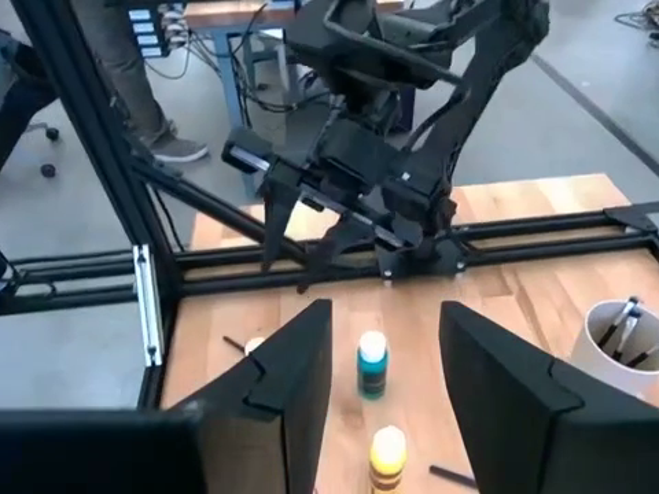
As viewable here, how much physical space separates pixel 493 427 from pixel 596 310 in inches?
17.93

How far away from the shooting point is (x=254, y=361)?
0.07 meters

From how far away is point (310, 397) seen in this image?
0.08 meters

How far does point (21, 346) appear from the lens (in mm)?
1609

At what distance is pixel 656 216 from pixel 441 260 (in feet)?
6.03

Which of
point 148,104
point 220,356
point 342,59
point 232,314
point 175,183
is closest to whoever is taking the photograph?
point 342,59

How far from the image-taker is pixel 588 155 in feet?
7.46

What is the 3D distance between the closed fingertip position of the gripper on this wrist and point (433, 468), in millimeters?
426

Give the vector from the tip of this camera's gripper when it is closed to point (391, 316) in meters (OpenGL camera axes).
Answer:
(0.071, -0.077, -0.499)

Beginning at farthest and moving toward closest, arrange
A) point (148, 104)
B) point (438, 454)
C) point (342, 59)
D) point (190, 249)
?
point (148, 104), point (190, 249), point (438, 454), point (342, 59)

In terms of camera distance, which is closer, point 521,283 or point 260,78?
point 521,283

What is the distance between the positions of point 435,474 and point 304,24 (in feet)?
1.46

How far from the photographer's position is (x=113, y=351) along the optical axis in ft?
5.15

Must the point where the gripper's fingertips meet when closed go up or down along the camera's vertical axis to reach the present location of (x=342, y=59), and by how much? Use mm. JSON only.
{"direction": "up", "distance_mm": 160}

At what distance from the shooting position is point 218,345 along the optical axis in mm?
594

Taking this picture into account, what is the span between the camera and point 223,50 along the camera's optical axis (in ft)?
5.41

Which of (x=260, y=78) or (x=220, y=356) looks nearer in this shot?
(x=220, y=356)

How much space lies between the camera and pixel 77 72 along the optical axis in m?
0.42

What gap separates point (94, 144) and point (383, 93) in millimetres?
309

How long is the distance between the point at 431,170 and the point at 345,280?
21.6cm

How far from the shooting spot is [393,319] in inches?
23.85

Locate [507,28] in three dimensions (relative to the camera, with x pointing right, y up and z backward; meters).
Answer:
(0.200, 0.246, -0.487)

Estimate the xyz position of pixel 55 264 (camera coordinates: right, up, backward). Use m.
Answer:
(-0.416, -0.026, -0.694)

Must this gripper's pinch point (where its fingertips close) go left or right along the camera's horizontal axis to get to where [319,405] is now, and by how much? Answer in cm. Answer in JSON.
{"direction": "left", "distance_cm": 1.7}

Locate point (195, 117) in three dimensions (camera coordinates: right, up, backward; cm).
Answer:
(-78.2, 76.2, -264.0)

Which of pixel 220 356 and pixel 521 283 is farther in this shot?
pixel 521 283

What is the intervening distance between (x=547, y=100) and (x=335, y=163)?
284.8 centimetres
